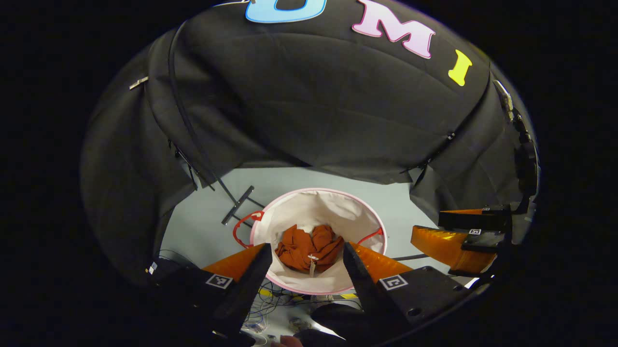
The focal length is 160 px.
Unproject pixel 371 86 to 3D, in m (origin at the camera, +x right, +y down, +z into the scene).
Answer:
(0.235, -0.387, 0.452)

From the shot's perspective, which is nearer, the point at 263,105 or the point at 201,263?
the point at 263,105

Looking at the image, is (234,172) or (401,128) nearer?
(401,128)

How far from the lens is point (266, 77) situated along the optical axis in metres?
0.44

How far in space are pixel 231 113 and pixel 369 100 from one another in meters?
0.60

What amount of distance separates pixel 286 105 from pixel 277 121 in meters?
0.10

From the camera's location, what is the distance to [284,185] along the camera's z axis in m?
1.01

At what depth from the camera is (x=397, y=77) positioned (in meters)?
0.40

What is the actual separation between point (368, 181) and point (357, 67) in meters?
0.84

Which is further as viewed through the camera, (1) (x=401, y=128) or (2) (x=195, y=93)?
(1) (x=401, y=128)

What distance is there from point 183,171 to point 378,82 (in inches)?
50.07

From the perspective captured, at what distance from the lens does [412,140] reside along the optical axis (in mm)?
680

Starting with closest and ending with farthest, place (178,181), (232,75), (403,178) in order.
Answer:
1. (232,75)
2. (178,181)
3. (403,178)

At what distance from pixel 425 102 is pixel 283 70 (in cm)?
62.3

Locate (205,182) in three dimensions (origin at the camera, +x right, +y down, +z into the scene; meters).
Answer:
(-0.768, 0.042, 0.965)

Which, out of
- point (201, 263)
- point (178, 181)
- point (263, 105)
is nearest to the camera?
point (263, 105)

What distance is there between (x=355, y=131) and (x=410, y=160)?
1.535 ft

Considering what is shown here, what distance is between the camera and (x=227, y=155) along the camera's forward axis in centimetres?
83.8

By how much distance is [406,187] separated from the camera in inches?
40.39

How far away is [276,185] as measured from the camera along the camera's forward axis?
101.4 centimetres

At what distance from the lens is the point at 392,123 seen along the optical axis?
1.967 ft

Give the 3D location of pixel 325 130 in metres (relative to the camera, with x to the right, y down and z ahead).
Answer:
(0.075, -0.243, 0.668)

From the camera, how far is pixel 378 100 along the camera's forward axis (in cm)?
50.8
